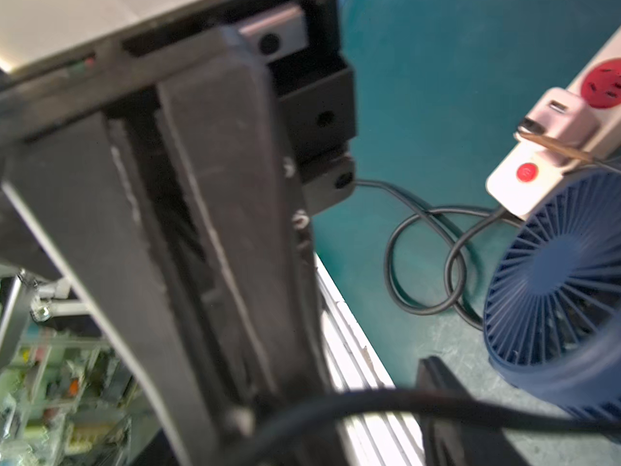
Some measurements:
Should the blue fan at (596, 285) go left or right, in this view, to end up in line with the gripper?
left
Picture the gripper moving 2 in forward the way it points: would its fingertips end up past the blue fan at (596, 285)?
no
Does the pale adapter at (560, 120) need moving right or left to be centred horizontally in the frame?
left
